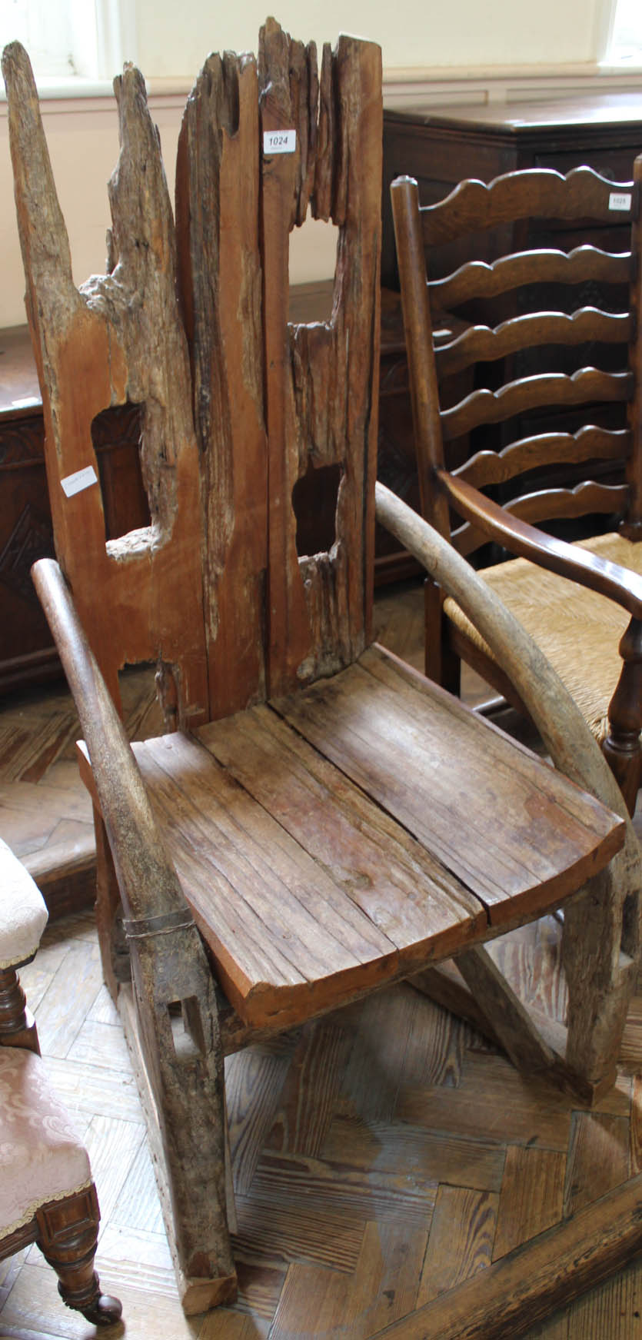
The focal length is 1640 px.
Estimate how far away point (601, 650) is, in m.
2.327
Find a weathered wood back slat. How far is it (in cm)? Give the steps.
Pixel: (323, 354)
Endpoints: (313, 676), (339, 38)
Span in pixels = sqrt((339 - 313)**2 + (676 - 38)**2) = 639 px
Real span ~ 79.4 cm
Distance from the camera = focal length * real span / span in pixels = 1640 * 79.4 / 639 = 203.8 cm
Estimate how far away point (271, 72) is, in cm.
183.8
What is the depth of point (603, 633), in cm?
238.0
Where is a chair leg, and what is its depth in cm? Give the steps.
Pixel: (77, 1255)
Endpoints: (62, 1201), (95, 1325)
Span in pixels = sqrt((95 - 62)**2 + (1325 - 1201)**2) = 128 px
Real span ~ 13.8 cm
Distance from the camera = focal length * real span / span in pixels = 1640 * 13.8 / 128 = 176.8 cm
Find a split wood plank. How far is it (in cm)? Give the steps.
Pixel: (225, 362)
Endpoints: (214, 57), (236, 710)
Span in pixels = sqrt((236 - 214)**2 + (710 - 57)**2) = 653 px
Real span ~ 77.8 cm
Distance from the camera = focal length * real span / span in pixels = 1640 * 77.8 / 653 = 195.4 cm
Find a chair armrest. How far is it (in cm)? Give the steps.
Pixel: (111, 763)
Endpoints: (44, 559), (160, 916)
Span in pixels = sqrt((160 - 44)**2 + (916 - 559)**2) = 375 px
Real span ~ 39.9 cm
Distance from the camera = focal length * real span / span in pixels = 1640 * 39.9 / 375 = 174.5 cm
